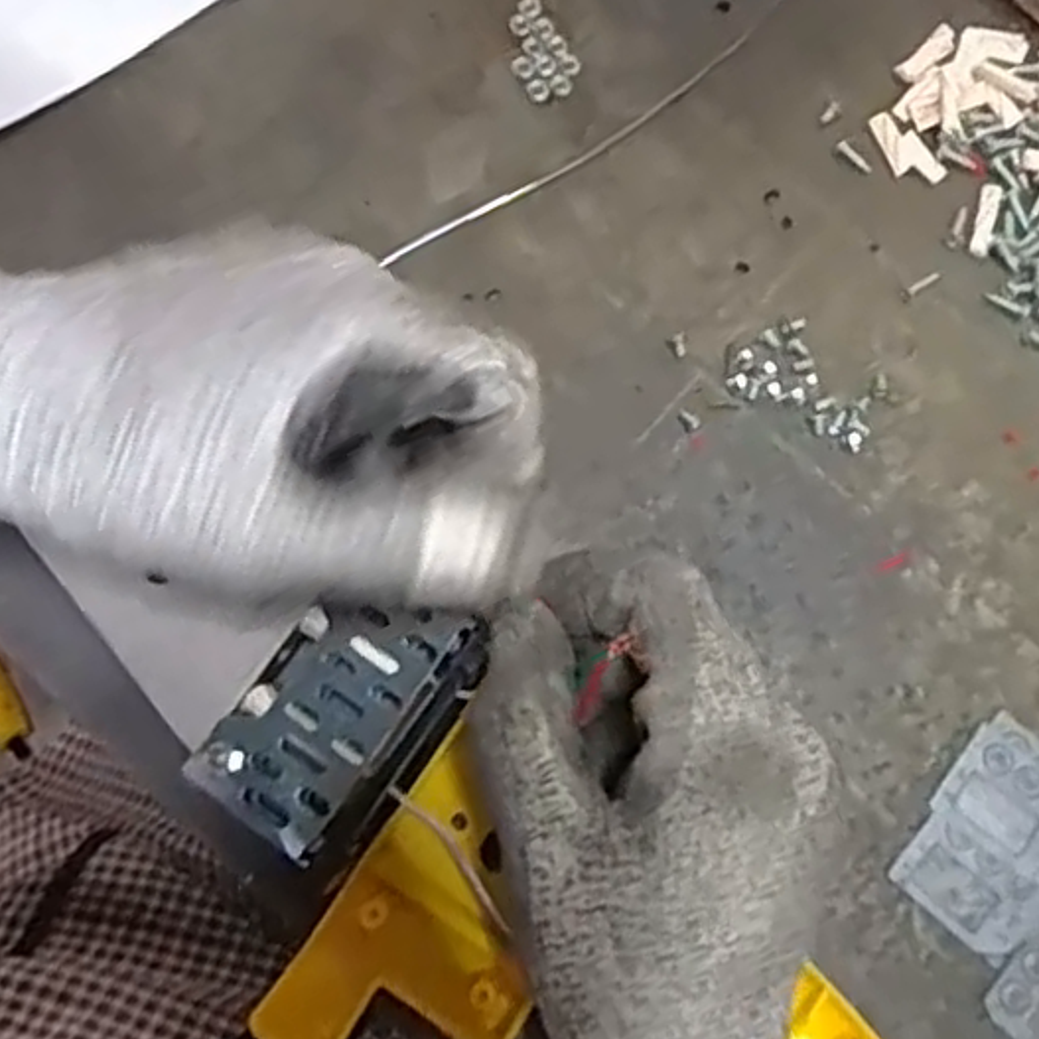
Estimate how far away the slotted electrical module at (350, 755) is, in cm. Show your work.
Edge pixels: (474, 621), (280, 858)
Actual size ≈ 8.0 cm
Size in the image = √((474 - 280)² + (858 - 621)²) = 306 px
Focal length ≈ 1180 px
Depth = focal length · actual size / size in the image = 1180 · 8.0 / 306 = 30.8 cm
